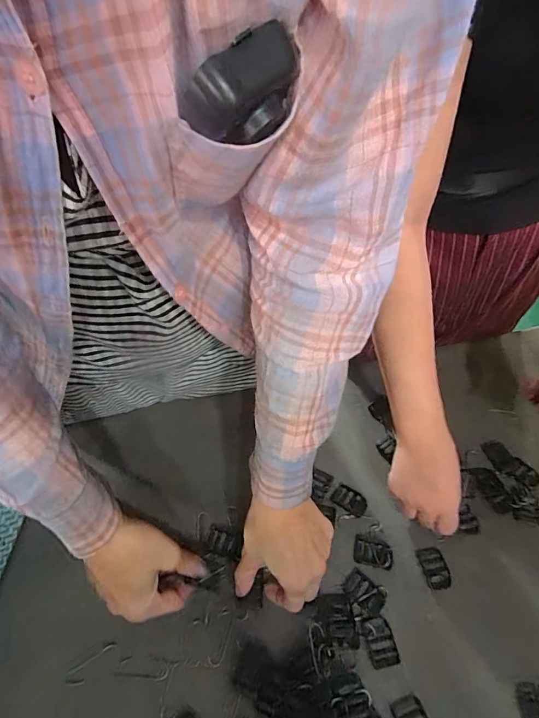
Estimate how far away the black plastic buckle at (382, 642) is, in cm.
38.3
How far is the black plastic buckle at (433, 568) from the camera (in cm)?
42.6
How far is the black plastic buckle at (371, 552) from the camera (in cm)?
43.4
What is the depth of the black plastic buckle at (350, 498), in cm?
47.3
